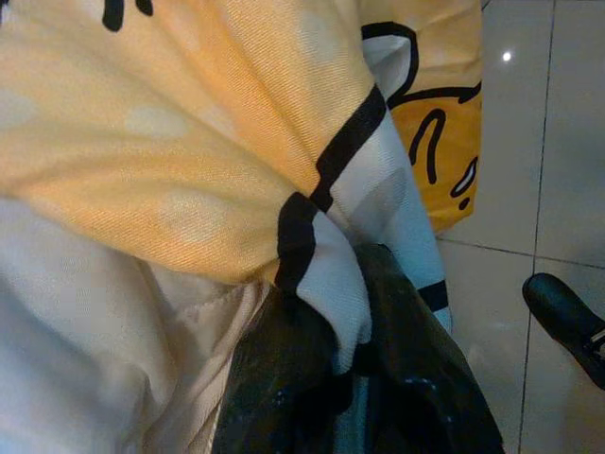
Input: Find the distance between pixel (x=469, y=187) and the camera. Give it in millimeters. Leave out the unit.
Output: 270
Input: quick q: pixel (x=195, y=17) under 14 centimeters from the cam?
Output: Yes
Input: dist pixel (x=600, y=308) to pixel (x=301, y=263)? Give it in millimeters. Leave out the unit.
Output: 674
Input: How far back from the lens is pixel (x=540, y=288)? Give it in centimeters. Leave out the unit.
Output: 57.9
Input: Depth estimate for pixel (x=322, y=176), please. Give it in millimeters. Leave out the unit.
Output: 84
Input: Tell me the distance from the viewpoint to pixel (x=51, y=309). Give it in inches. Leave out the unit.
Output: 2.9
